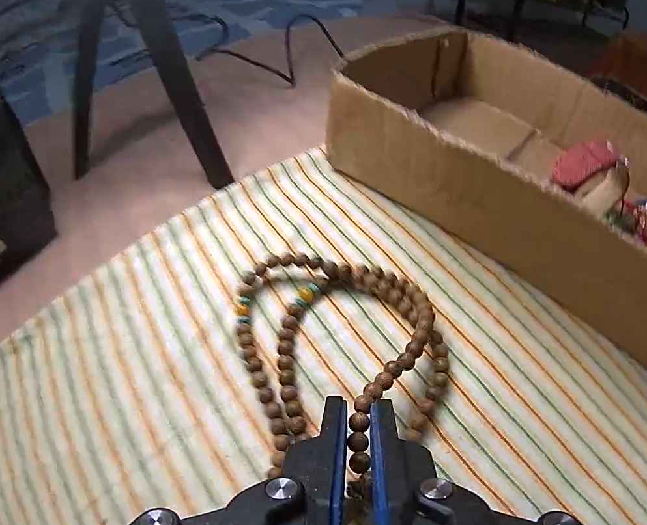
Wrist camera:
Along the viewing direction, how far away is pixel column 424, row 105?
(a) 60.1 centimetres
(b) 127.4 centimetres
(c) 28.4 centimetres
c
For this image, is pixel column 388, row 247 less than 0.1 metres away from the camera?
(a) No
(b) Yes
a
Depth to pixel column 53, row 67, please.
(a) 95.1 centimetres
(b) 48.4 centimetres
b
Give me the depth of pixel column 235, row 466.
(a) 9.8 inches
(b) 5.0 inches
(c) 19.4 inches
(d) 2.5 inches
b
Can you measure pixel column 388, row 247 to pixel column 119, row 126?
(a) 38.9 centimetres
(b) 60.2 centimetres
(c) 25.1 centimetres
c
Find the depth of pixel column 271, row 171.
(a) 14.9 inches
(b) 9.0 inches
b
